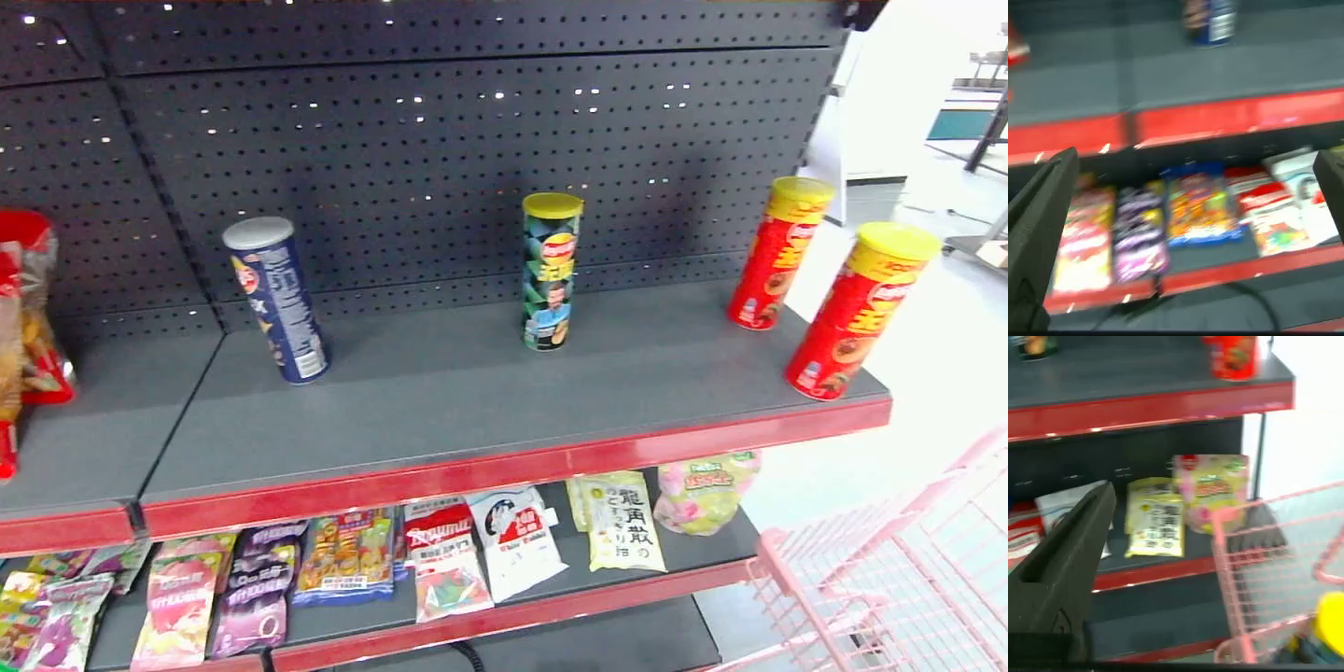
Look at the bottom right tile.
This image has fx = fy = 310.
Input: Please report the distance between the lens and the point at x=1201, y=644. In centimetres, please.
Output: The depth is 92.4 centimetres.
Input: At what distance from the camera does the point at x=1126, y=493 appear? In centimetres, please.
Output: Depth: 84.5 centimetres.
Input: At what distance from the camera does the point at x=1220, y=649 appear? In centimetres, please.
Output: It's roughly 88.5 centimetres from the lens.
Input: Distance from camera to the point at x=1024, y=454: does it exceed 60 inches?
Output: No.
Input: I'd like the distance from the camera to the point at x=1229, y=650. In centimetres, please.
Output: It's 89.3 centimetres away.
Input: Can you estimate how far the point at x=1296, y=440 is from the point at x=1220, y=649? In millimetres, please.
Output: About 1292 millimetres.
